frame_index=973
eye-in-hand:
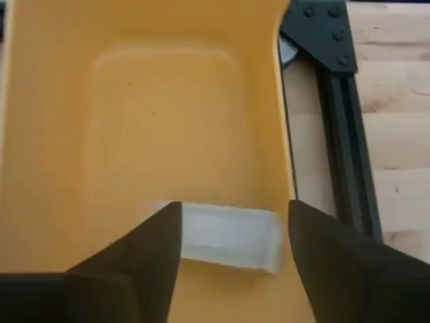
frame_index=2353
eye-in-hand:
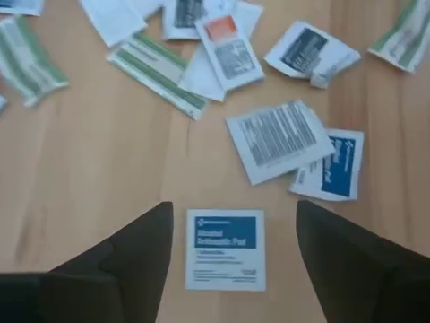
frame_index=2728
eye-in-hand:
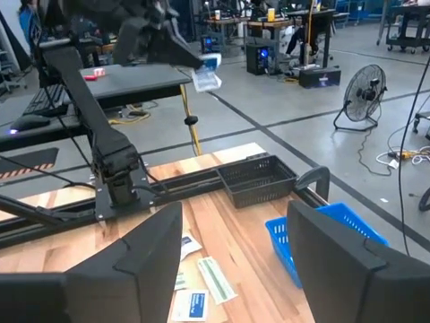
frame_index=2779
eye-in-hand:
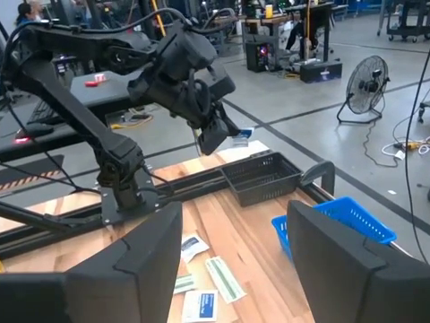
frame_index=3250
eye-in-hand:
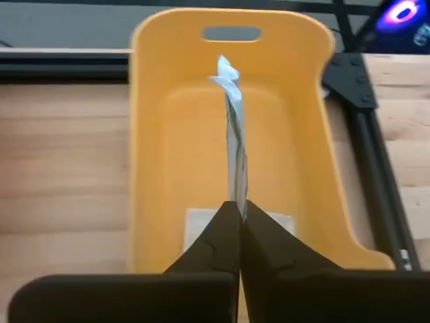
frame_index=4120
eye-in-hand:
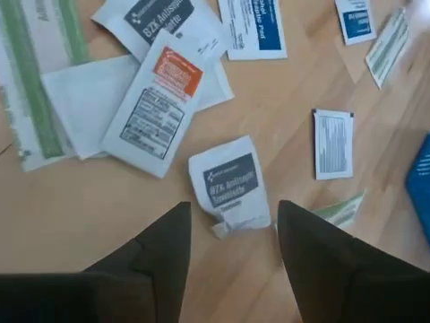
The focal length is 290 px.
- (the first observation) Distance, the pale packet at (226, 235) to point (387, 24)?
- roughly 0.23 meters
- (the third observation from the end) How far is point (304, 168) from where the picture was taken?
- Its depth is about 2.27 meters.
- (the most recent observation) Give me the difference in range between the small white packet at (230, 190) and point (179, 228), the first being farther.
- 0.08 meters, approximately.
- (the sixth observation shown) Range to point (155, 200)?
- It's about 0.13 meters away.
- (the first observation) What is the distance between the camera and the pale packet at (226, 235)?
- The depth is 0.15 meters.
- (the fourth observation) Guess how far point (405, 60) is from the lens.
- Roughly 4.28 meters from the viewpoint.
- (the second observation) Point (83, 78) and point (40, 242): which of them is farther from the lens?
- Point (83, 78) is further away.
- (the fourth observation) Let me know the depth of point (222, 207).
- 0.62 meters or so.
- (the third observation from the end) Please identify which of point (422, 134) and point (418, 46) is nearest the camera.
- point (422, 134)
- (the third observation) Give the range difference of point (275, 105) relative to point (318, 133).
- Point (275, 105) is 0.81 meters farther back.
